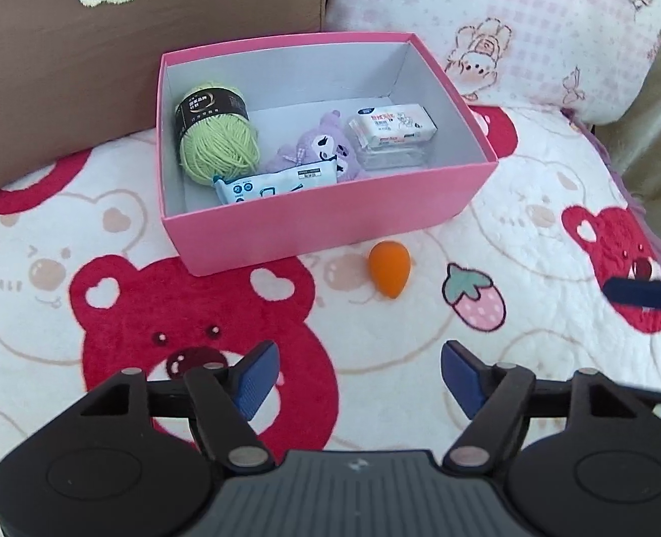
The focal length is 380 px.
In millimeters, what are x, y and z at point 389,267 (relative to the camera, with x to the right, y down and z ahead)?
(53, -1, 340)

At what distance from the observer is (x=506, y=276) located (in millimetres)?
379

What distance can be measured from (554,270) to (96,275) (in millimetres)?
501

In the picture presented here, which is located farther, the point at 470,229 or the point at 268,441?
the point at 470,229

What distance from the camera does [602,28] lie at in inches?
14.81

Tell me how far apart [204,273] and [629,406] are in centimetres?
33.0

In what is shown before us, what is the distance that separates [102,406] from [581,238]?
20.25 inches

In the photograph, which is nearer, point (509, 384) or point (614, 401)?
point (614, 401)

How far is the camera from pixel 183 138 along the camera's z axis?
0.331 m

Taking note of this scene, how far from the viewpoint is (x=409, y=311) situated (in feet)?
1.157

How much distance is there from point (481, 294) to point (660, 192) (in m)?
0.704

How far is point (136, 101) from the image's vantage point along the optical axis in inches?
13.61

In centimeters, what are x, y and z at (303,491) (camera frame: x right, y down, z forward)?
(-0.5, 3.5, 5.2)

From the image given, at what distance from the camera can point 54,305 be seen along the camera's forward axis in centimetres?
30.2

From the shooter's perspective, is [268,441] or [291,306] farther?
[291,306]

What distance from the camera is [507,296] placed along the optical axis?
369 millimetres

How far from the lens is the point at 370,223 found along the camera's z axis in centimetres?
34.3
